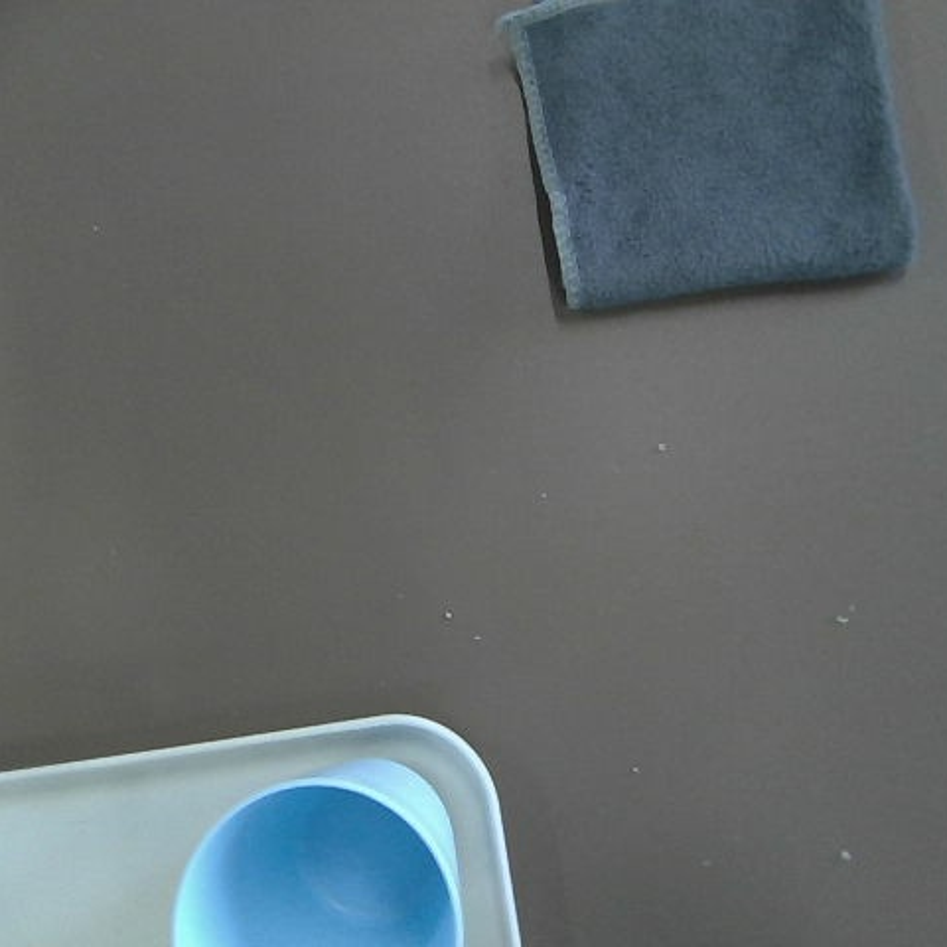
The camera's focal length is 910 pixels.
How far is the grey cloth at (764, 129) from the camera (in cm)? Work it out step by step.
Real size: about 12.3 cm
Edges: (538, 158), (893, 114)
Size in pixels = sqrt((893 - 538)^2 + (158 - 114)^2) = 358 px
Depth = focal length * real size / size in pixels = 910 * 12.3 / 358 = 31.3 cm
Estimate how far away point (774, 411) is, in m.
0.32
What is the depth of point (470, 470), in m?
0.33
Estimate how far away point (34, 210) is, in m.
0.36
